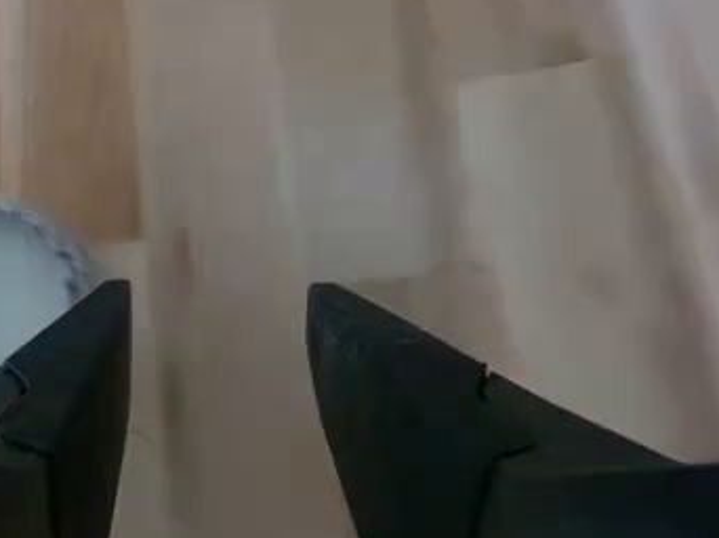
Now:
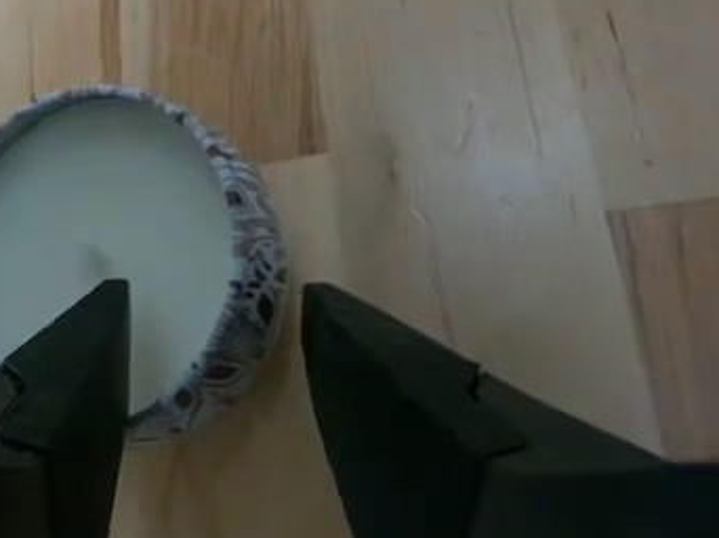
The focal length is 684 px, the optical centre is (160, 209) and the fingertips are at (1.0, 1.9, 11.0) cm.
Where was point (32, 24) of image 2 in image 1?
out of view
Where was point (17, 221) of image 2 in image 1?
out of view
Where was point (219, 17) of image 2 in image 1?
[72, 125]
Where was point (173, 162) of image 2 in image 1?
[34, 264]
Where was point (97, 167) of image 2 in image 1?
out of view
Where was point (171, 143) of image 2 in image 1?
[33, 250]
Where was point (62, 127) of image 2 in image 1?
out of view
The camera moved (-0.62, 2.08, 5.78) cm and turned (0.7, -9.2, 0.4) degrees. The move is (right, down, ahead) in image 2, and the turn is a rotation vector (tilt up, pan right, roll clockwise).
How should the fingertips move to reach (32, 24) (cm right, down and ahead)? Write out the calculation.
In image 1: out of view, so can't triangulate
Depth by eye ≈ 17.1 cm
Right of the camera = (x - centre x) × depth / focal length = (32 - 160) × 17.1 / 684 = -3.2 cm
Down from the camera = (y - centre y) × depth / focal length = (24 - 209) × 17.1 / 684 = -4.6 cm
Offset = (right, down, depth) - fingertips = (-3.2, -4.6, 17.1) - (1.0, 1.9, 11.0) = (-4.2, -6.5, 6.1) cm
Is that point where the fingertips would close? no
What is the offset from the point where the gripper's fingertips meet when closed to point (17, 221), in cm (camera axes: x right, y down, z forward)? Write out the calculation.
In image 1: out of view, so can't triangulate
Depth by eye ≈ 11.8 cm
Right of the camera = (x - centre x) × depth / focal length = (17 - 160) × 11.8 / 684 = -2.5 cm
Down from the camera = (y - centre y) × depth / focal length = (221 - 209) × 11.8 / 684 = 0.2 cm
Offset = (right, down, depth) - fingertips = (-2.5, 0.2, 11.8) - (1.0, 1.9, 11.0) = (-3.5, -1.7, 0.8) cm
Is that point where the fingertips would close? maybe
